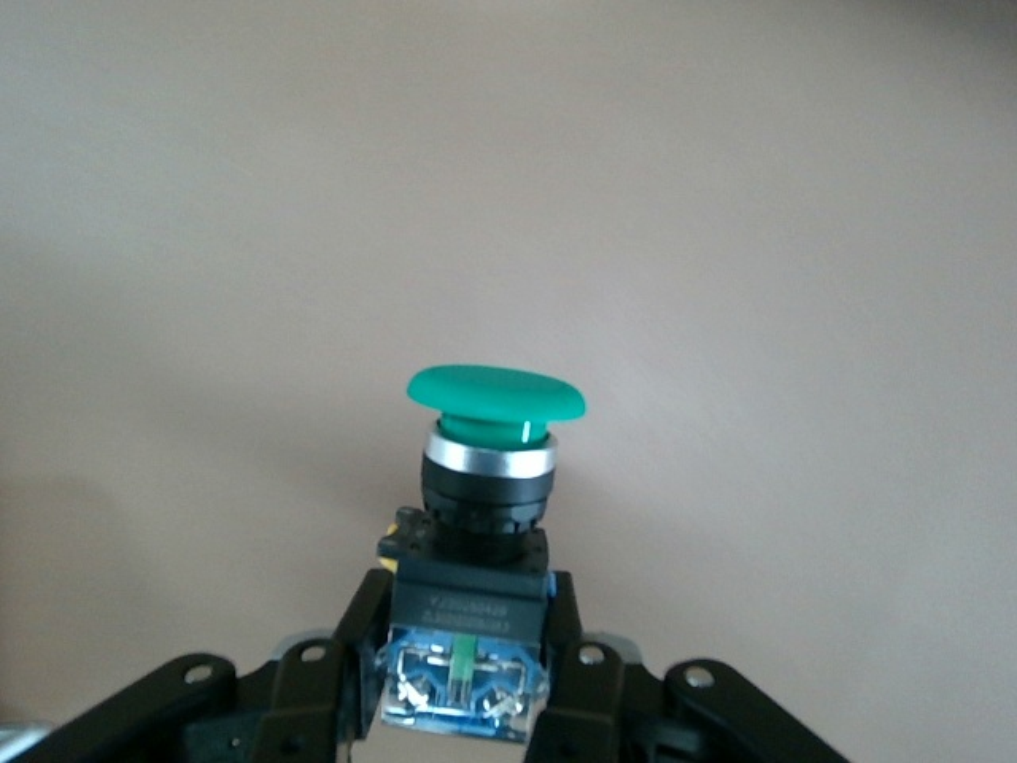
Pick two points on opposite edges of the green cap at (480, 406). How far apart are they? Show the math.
Real size ≈ 3.5 cm
Endpoints: (411, 397), (573, 418)
Size in the image = √((573 - 411)² + (418 - 397)²) = 163 px
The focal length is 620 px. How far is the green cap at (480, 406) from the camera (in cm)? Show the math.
Depth = focal length · real size / size in the image = 620 · 3.5 / 163 = 13.3 cm
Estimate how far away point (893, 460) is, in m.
0.317
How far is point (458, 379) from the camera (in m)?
0.131
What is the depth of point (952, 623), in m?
0.311
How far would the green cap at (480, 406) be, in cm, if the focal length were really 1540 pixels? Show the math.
Depth = focal length · real size / size in the image = 1540 · 3.5 / 163 = 33.1 cm
